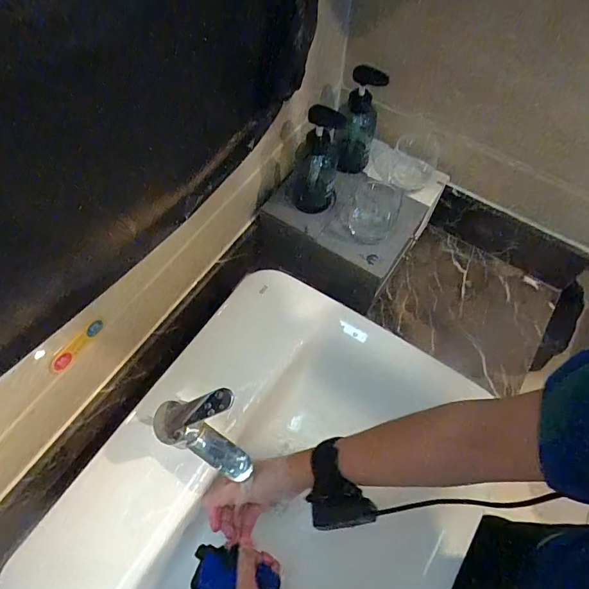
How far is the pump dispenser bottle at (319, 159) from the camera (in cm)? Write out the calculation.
Edges: (326, 106), (310, 214)
Physical span ≈ 16.3 cm
Span in pixels = √((326 − 310)² + (214 − 106)²) = 109 px
Focal length ≈ 430 px
Depth = focal length × physical span ÷ span in pixels = 430 × 16.3 ÷ 109 = 64.3 cm
